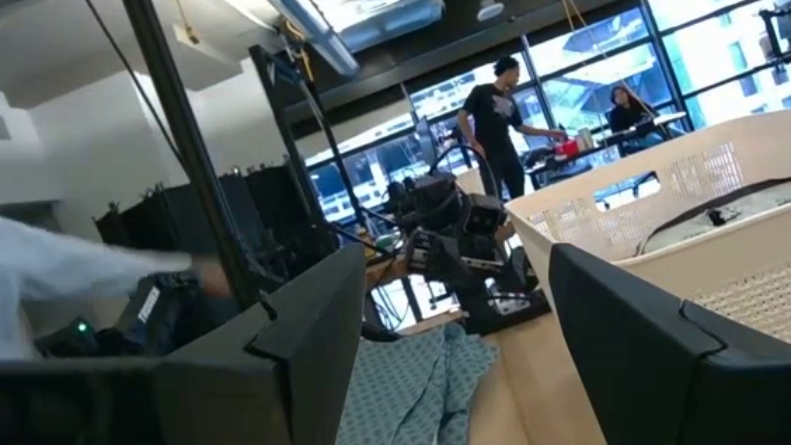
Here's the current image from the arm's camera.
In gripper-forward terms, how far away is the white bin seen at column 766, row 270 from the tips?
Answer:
0.079 m from the fingertips.
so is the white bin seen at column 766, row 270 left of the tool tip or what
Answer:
no
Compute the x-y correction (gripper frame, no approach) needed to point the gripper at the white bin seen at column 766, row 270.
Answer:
Go 0.139 m to the right and 0.046 m down.
